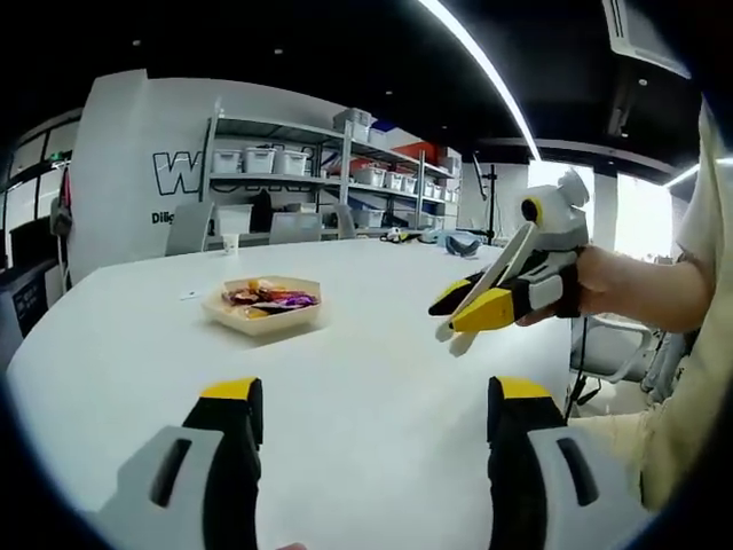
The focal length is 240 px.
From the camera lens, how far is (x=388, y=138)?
146.44 inches

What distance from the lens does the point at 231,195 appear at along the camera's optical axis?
2281 millimetres

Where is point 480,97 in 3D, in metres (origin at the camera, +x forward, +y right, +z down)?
(2.627, 1.625, -2.646)

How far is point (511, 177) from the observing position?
442.5cm

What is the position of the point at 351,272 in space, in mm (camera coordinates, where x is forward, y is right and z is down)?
(680, -58, -8)

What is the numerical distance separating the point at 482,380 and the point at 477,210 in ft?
16.82

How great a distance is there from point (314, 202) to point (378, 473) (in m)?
3.17

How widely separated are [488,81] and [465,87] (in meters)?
0.38

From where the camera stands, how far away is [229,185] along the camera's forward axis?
222.4 centimetres

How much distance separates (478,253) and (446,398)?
3.940 ft

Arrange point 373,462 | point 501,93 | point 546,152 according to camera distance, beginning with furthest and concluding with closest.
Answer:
point 546,152, point 501,93, point 373,462

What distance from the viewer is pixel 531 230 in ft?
0.60

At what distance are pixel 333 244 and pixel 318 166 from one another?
7.186ft

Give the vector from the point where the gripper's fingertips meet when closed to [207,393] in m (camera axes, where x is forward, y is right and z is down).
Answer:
(-0.046, -0.069, 0.002)

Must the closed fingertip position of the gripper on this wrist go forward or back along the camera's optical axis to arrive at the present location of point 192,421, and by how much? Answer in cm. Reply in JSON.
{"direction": "back", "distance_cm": 6.8}

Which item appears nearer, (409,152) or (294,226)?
(294,226)

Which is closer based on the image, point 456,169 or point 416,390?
point 416,390

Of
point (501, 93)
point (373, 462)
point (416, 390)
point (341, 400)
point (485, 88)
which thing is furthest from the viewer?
point (485, 88)

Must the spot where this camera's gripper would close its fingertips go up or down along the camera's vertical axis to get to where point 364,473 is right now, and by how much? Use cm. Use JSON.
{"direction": "down", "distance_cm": 8.7}

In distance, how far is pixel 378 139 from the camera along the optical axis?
9.546 ft

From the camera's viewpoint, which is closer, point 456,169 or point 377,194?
point 377,194

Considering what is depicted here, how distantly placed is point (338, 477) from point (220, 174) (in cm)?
222.7

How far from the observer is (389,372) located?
0.25 m

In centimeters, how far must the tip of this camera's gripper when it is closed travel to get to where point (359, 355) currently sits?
16.4

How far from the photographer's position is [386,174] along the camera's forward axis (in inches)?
122.60

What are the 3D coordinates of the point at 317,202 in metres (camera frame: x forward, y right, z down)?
(2.983, -0.698, -0.940)

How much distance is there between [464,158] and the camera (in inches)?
190.20
